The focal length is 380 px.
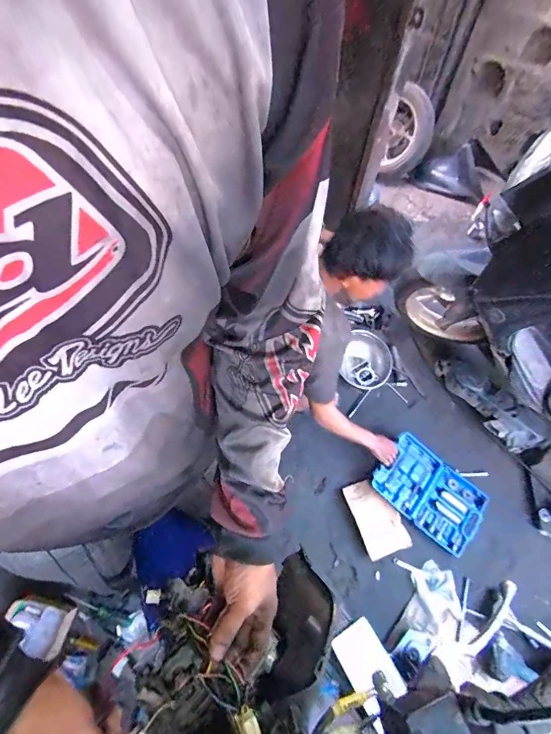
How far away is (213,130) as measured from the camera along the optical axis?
0.551 ft

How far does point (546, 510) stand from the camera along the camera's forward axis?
52.08 inches

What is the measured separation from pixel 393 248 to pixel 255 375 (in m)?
0.667

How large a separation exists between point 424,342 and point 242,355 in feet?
4.780

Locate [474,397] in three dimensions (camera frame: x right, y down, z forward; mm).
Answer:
(757, 118, 1461)

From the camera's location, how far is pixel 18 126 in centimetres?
12.0

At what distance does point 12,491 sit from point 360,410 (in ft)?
4.824

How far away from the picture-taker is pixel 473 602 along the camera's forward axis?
4.182 ft

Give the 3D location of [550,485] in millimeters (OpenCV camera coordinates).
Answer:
(963, 413, 1344)

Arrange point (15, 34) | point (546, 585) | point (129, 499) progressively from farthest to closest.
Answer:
point (546, 585) > point (129, 499) > point (15, 34)

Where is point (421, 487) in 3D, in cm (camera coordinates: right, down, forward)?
(52.5, 43.1, 137.9)

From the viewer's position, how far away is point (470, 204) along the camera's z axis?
215.5 cm

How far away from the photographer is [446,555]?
1.286 metres

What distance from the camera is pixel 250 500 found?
410mm

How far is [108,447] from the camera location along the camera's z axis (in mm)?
257

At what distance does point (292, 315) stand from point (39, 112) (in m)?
0.244

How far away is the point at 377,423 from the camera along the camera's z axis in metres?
1.586

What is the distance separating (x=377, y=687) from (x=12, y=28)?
1.668 ft

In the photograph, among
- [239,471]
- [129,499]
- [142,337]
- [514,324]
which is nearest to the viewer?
[142,337]

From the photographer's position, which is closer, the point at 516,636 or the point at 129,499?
the point at 129,499

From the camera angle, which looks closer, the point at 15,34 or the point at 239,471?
the point at 15,34

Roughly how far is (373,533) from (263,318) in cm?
118.8

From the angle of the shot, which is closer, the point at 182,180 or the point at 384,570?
the point at 182,180
